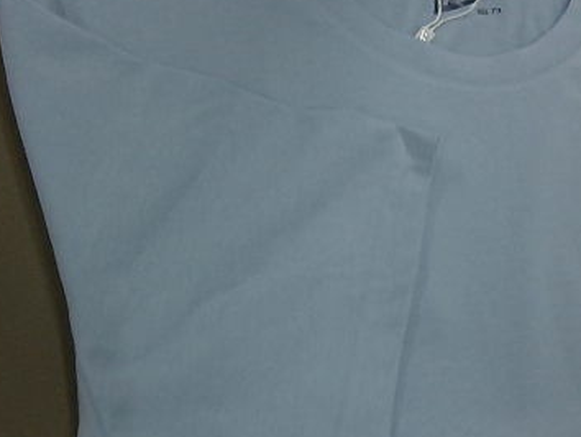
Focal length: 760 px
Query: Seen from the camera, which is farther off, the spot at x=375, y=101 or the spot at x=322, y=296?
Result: the spot at x=375, y=101
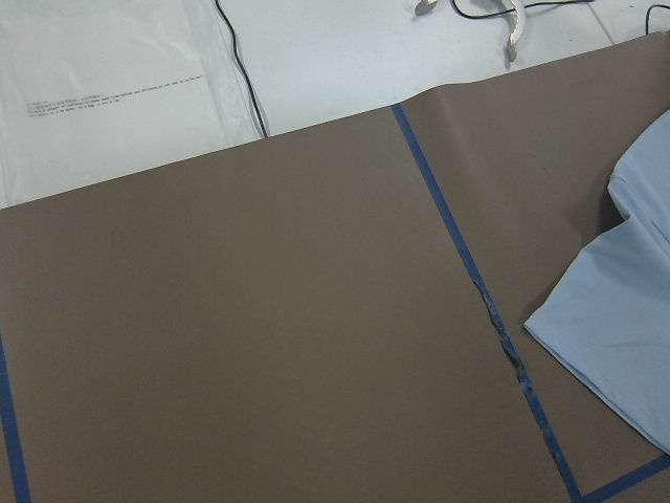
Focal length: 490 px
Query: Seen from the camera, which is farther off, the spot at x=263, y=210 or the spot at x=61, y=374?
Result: the spot at x=263, y=210
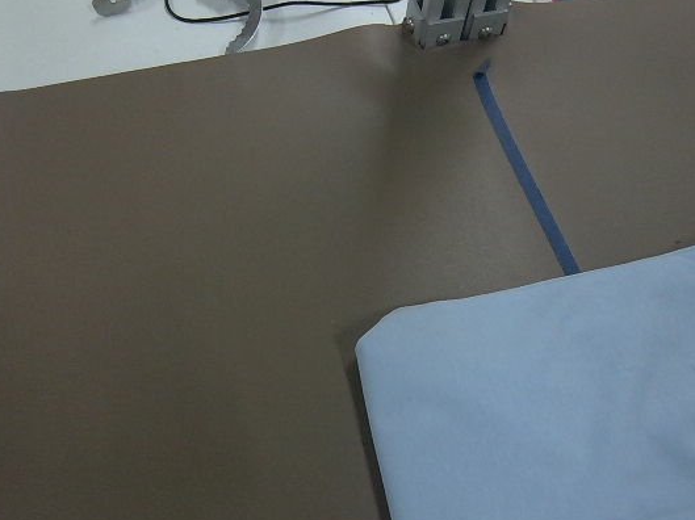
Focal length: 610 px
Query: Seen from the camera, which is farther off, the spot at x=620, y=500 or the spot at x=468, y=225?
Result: the spot at x=468, y=225
